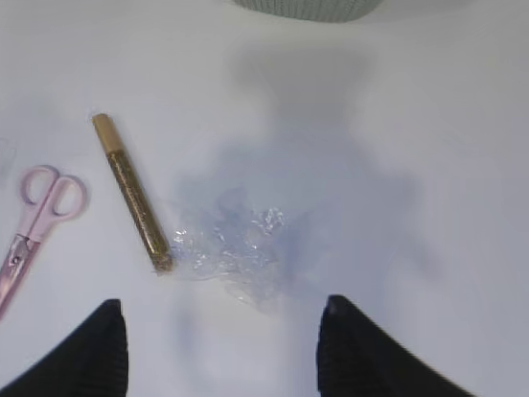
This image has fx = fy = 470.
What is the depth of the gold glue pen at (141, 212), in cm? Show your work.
Real size ≈ 13.0 cm
Opposite edges: (98, 114), (168, 272)
Apparent size = √((168 - 98)² + (272 - 114)²) = 173 px
Distance from the camera = focal length · real size / apparent size = 470 · 13.0 / 173 = 35.3 cm
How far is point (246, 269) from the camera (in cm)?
33.8
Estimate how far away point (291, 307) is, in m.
0.332
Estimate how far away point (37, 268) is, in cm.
35.2
